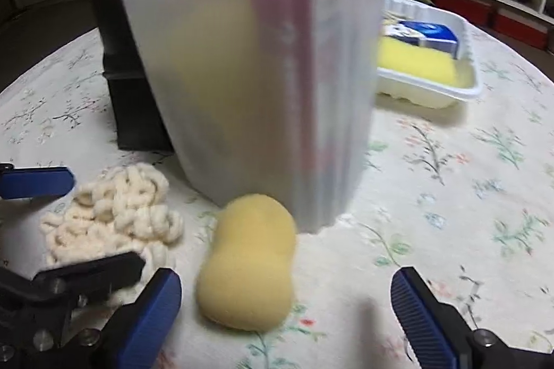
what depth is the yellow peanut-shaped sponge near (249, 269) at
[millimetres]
115 millimetres

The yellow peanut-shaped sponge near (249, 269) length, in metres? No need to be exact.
0.06 metres

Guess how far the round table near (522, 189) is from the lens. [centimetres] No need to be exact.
18 centimetres

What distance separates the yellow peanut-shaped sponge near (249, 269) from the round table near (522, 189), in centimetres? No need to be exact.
18 centimetres

